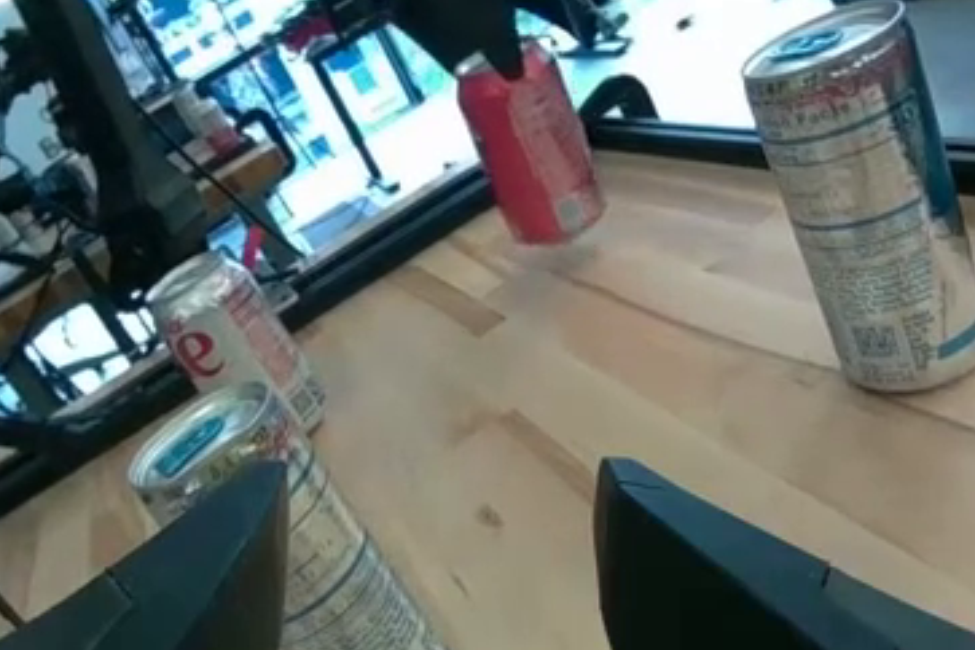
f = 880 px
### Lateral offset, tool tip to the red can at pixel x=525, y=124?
To be in line with the red can at pixel x=525, y=124, the fingertips should slide 7.3 centimeters right.

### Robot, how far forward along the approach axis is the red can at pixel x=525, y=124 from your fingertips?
Only counting the approach direction, the red can at pixel x=525, y=124 is forward of the fingertip plane by 44.2 centimeters.

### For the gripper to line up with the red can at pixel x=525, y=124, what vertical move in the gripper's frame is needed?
In the wrist view, the vertical jog that puts the tool tip in line with the red can at pixel x=525, y=124 is 0.5 centimeters up.

